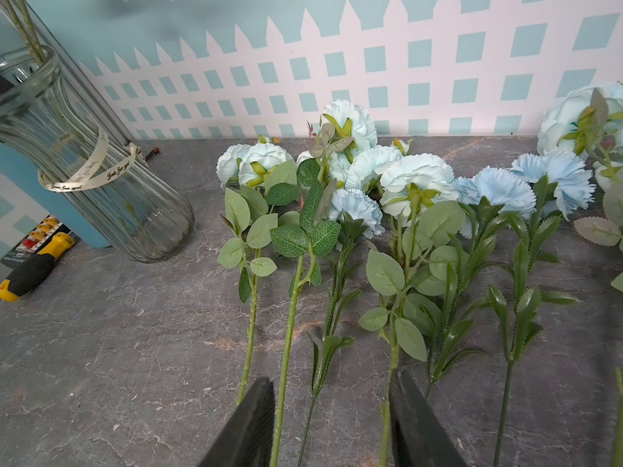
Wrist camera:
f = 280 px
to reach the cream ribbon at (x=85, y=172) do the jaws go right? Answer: No
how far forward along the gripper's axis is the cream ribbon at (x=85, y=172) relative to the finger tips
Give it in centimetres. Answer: Roughly 21.7 cm
